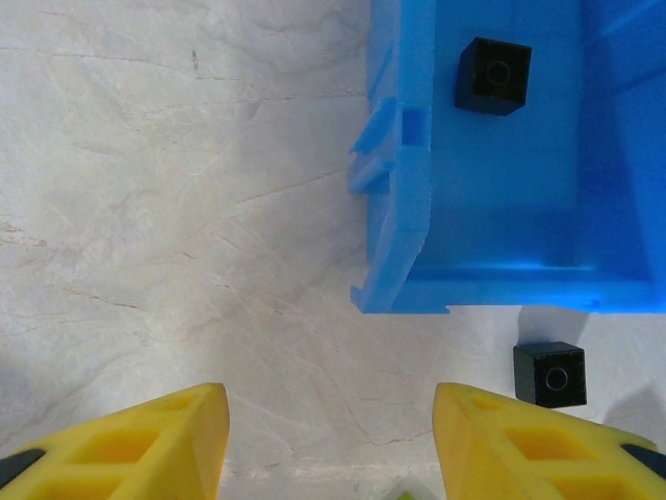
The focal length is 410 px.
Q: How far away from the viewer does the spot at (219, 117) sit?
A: 22.6 cm.
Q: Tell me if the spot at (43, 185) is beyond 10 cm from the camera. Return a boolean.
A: True
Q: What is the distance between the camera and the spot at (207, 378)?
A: 22.9 cm.
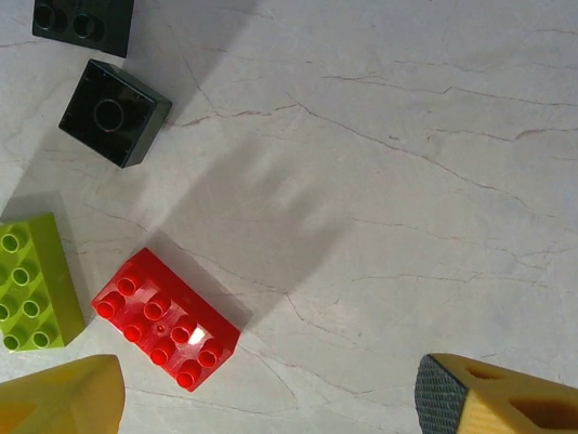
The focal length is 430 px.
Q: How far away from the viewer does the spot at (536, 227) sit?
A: 18.6 cm.
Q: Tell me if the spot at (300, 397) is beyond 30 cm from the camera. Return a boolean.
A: False
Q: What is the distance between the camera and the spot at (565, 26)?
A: 16.8 cm.
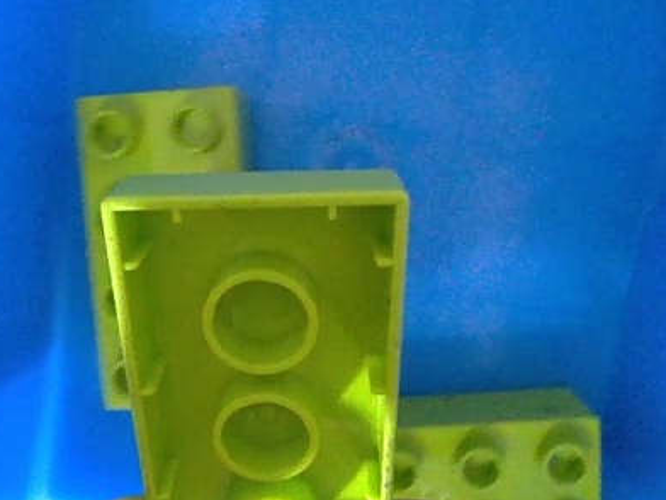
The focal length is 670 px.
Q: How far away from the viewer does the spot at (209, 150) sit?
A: 12.8 cm.
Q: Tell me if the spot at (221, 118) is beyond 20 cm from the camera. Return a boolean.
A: False
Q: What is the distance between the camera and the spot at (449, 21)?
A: 14.1 cm.
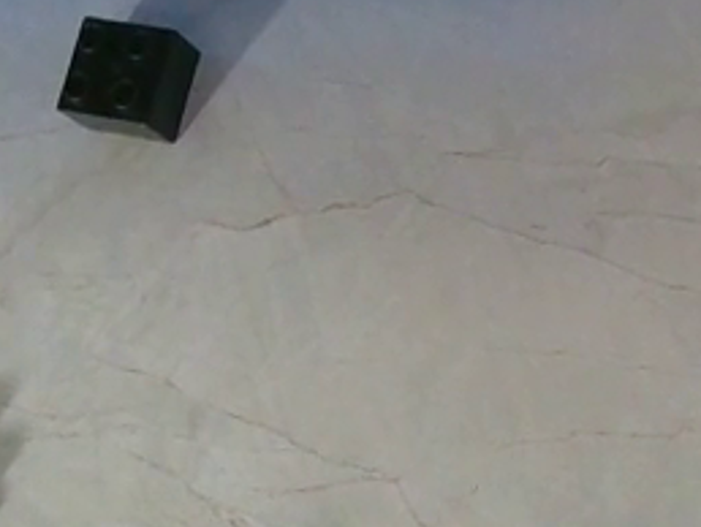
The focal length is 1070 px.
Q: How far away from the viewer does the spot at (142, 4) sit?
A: 36.8 cm.
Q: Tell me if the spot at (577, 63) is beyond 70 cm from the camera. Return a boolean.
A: False
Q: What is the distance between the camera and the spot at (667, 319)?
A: 30.0 cm.
